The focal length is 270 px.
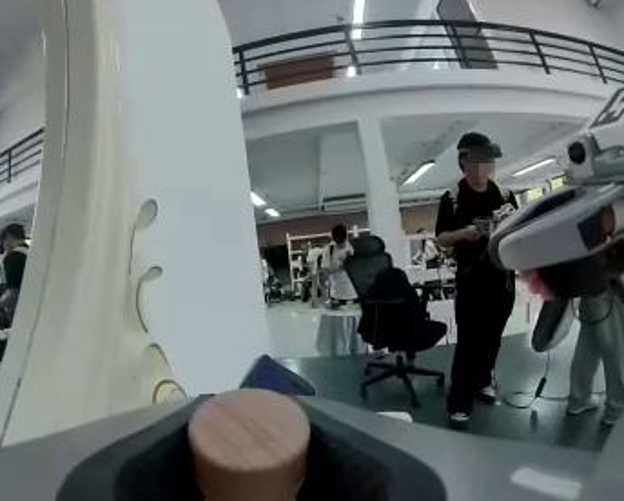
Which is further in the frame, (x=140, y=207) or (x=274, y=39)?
(x=274, y=39)

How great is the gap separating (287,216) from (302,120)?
8.155 ft

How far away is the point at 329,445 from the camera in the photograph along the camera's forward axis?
0.080 m

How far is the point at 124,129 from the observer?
181mm

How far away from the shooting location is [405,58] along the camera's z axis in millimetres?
3123

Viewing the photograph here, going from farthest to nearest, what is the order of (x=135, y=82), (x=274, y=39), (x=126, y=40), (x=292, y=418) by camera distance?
(x=274, y=39) > (x=135, y=82) > (x=126, y=40) > (x=292, y=418)

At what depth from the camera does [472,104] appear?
9.499 feet

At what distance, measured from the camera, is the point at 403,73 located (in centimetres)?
280.6

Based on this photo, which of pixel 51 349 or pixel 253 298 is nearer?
pixel 51 349

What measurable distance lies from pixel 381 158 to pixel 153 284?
2826mm

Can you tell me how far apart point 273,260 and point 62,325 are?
15.637 ft

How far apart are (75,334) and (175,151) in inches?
10.81

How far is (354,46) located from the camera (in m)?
3.082

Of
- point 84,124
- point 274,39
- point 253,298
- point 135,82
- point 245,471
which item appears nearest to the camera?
point 245,471

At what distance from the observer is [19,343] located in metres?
0.099

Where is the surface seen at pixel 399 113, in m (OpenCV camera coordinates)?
(0.971, -1.442, 2.828)

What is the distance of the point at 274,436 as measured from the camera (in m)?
0.082

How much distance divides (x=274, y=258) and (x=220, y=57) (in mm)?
4227

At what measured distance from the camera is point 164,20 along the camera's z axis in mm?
299

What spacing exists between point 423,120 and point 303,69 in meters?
1.473

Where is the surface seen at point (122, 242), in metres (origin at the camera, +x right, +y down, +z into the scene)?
(-0.136, -0.008, 0.168)

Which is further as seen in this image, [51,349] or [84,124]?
[84,124]

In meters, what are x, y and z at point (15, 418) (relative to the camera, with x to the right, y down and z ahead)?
(-0.155, 0.092, 0.077)
